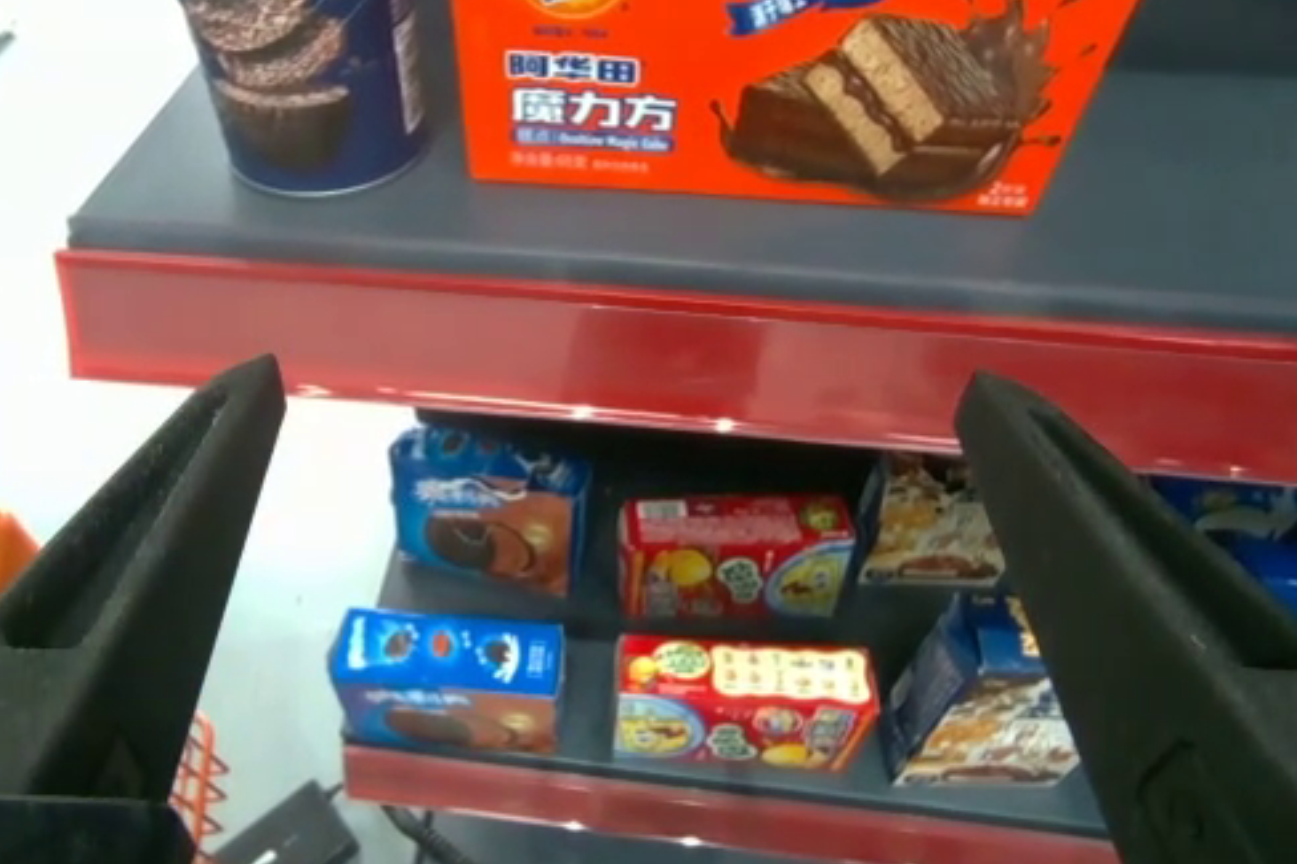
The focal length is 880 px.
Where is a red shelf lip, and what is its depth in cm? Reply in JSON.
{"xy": [1207, 405], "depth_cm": 23.2}
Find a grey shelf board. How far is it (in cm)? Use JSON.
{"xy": [1207, 224], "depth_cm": 25.4}
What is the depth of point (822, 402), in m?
0.25
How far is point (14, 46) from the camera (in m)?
2.34
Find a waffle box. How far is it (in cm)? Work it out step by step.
Pixel: (843, 78)
Edge pixels: (463, 85), (1096, 85)
Span in pixels = 1096 − 463 = 633 px
Actual span ≈ 16.8 cm
Distance from the camera = focal length × actual span ÷ span in pixels = 880 × 16.8 ÷ 633 = 23.4 cm
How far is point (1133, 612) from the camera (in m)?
0.09
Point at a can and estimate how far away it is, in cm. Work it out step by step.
Pixel: (299, 17)
Edge pixels: (209, 79), (418, 58)
Span in pixels = √((418 − 209)² + (79 − 58)²) = 210 px
Actual span ≈ 6.0 cm
Distance from the camera = focal length × actual span ÷ span in pixels = 880 × 6.0 ÷ 210 = 25.1 cm
